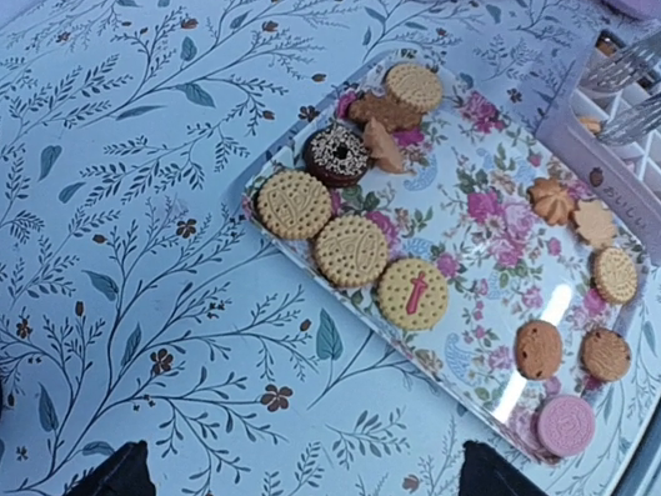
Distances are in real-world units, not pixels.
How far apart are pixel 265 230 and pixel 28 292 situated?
0.177 m

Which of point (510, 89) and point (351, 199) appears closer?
point (351, 199)

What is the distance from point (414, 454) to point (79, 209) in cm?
28.6

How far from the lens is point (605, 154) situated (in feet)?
0.940

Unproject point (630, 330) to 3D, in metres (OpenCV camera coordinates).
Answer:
(0.242, 0.065, 0.281)

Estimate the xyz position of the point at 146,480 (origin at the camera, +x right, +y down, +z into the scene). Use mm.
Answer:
(-44, 57, 87)

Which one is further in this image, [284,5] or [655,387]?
[284,5]

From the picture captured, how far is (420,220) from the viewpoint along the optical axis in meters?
0.298

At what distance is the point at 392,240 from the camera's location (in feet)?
0.952

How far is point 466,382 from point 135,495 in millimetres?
234

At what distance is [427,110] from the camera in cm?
32.4

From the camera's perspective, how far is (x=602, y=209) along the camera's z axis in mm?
310

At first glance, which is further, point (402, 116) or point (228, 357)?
point (402, 116)

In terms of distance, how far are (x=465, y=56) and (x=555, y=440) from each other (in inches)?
13.18

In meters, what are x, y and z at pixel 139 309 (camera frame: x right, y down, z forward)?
(-0.123, 0.040, 0.255)

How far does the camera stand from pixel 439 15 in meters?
0.380

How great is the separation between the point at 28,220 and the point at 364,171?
0.250 metres

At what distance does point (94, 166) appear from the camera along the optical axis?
0.281 metres

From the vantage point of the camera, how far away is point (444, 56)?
0.360 meters

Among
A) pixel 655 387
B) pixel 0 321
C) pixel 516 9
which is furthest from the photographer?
pixel 516 9

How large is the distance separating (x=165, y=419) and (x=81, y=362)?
2.66 inches

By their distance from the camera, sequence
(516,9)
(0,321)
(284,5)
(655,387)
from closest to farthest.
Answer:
(0,321) < (655,387) < (284,5) < (516,9)

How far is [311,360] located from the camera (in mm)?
260
